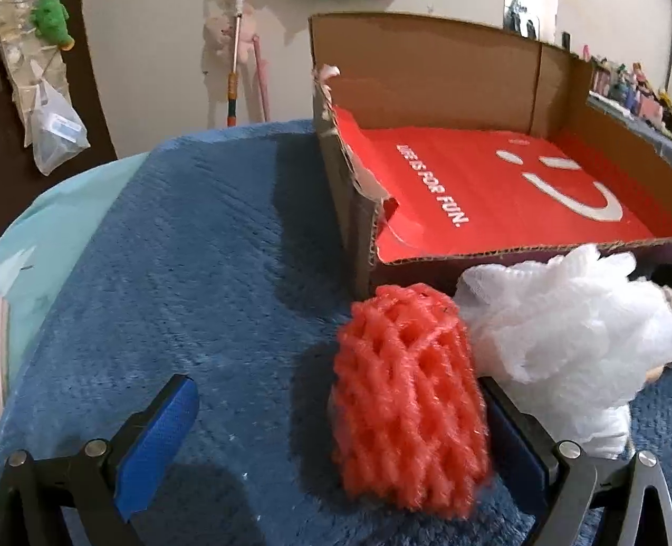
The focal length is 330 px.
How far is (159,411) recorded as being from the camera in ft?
0.255

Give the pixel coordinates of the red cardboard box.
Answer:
(534, 260)

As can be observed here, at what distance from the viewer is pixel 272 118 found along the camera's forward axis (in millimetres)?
1220

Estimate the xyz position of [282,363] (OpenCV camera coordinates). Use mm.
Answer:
(-23, 39, 138)

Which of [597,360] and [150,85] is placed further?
[150,85]

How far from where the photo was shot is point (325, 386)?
5.11 inches

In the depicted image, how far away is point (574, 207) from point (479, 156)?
0.108 m

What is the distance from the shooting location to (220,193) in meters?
0.245

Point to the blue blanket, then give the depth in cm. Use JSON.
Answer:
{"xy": [186, 276], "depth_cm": 17.8}

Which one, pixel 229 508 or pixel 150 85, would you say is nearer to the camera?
pixel 229 508

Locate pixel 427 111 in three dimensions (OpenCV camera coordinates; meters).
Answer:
(0.106, -0.188, 0.333)

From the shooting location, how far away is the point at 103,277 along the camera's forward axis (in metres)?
0.183

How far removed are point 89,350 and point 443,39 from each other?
16.21 inches

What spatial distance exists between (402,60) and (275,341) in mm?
312

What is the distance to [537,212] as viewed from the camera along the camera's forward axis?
0.719 feet

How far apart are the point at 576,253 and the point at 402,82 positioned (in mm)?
297

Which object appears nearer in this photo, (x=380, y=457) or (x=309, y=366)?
(x=380, y=457)

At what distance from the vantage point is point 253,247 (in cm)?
19.5

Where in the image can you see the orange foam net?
[410, 403]

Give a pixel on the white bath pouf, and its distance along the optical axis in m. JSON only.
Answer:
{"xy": [566, 328], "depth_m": 0.075}

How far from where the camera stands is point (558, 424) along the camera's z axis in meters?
0.070
